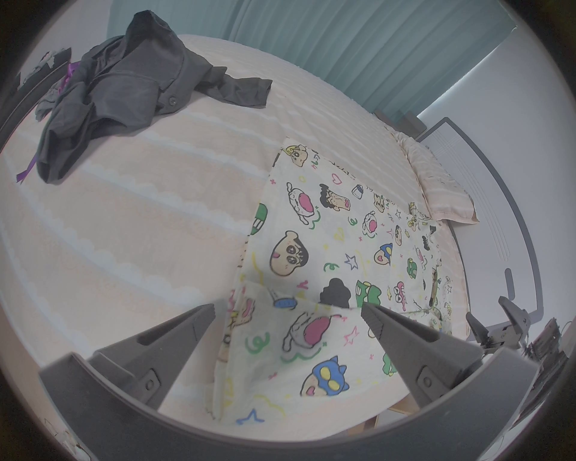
[request] What is the depth value of the point at 318,360 (cm)? Reply in plain English.
[reply] Relative to the camera, the point at 318,360 sits at a depth of 11.9 cm.
[request] What is the depth value of the point at 286,316 (cm)? Reply in plain English.
[reply] Relative to the camera, the point at 286,316 sits at a depth of 12.2 cm.
[request] What is the depth value of the point at 412,257 (cm)? Reply in plain English.
[reply] Relative to the camera, the point at 412,257 sits at a depth of 29.0 cm.
[request] What is the depth value of the point at 160,125 (cm)? Reply in plain English.
[reply] Relative to the camera, the point at 160,125 sits at a depth of 15.4 cm.
[request] What is the depth value of the point at 287,109 (cm)? Reply in plain English.
[reply] Relative to the camera, the point at 287,109 sits at a depth of 30.1 cm.
